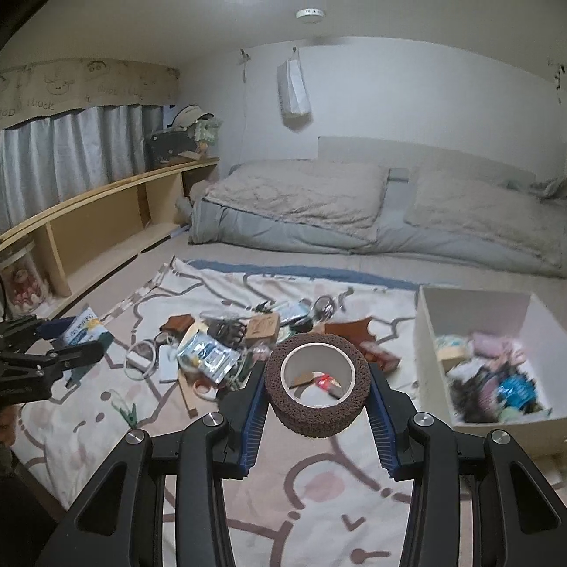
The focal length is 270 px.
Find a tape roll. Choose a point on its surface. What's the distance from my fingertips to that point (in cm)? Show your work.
Where the fingertips would meet: pixel (319, 374), depth ≈ 12.9 cm
Tape roll: pixel (331, 355), depth ≈ 11.4 cm
Forward = object depth − fingertip depth = 11.4 − 12.9 = -1.5 cm
Right of the fingertips ≈ 0.5 cm
Down from the fingertips ≈ -1.3 cm
Total distance = √(forward² + right² + down²) = √((-1.5)² + 0.5² + (-1.3)²) = 2.0 cm
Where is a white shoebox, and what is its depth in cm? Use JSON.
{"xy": [435, 302], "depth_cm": 48.1}
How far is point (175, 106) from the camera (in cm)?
111.3
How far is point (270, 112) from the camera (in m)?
1.096
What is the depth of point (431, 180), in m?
0.945
